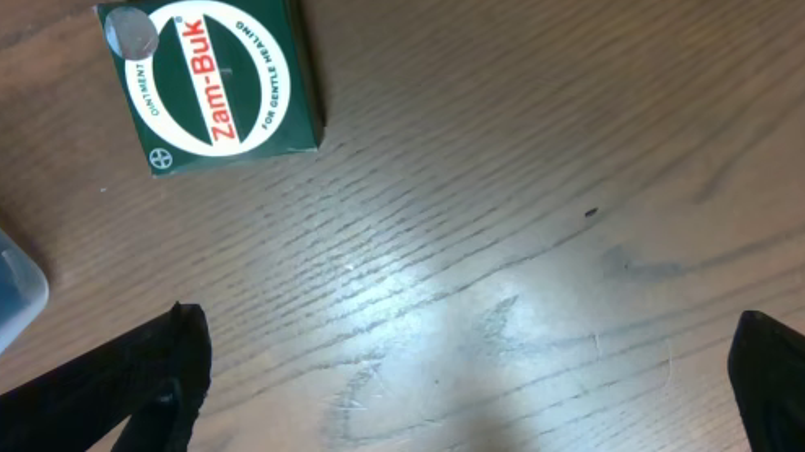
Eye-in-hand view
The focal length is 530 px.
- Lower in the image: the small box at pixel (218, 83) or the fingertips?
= the fingertips
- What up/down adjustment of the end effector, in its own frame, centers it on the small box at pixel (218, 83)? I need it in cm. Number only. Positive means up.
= +1.8
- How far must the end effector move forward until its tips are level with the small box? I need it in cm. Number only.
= 10.6
